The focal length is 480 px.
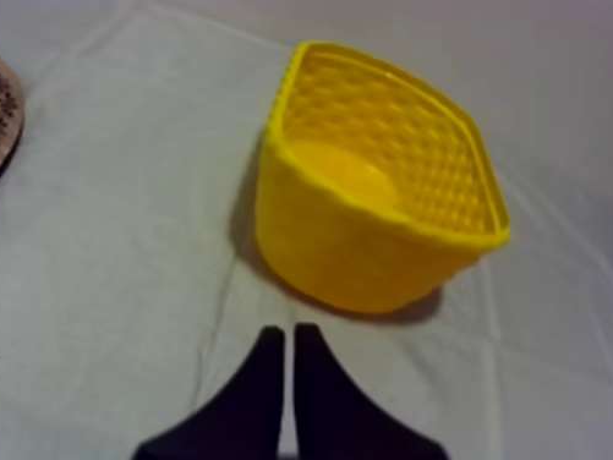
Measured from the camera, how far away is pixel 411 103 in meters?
0.43

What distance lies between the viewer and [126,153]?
0.38 metres

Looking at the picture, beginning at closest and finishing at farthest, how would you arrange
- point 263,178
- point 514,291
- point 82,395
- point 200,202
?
point 82,395, point 263,178, point 200,202, point 514,291

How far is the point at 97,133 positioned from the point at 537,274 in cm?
46.3

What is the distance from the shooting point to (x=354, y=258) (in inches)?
11.58

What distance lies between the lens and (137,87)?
17.47 inches

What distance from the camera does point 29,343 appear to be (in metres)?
0.24

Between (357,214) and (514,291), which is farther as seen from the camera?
(514,291)

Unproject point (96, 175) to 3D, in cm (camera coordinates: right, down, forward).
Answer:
(-16.6, -4.3, 34.8)

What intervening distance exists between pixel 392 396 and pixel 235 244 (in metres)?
0.16

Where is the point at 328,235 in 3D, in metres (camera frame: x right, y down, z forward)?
(0.013, 0.003, 0.284)

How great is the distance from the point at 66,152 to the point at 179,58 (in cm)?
21.2

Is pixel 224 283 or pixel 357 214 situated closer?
pixel 357 214

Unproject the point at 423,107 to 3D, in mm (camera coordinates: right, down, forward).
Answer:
(110, -115, 426)

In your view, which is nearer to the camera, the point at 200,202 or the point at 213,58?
the point at 200,202

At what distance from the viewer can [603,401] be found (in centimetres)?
37.9

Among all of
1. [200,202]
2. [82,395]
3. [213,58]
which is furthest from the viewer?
[213,58]

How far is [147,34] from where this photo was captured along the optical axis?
1.713 ft

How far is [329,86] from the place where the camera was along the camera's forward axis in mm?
422

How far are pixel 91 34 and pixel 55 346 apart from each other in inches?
15.50

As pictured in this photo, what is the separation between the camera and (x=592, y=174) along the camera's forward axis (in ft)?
2.24

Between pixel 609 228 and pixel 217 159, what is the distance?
24.02 inches

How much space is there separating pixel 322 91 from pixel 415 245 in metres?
0.20
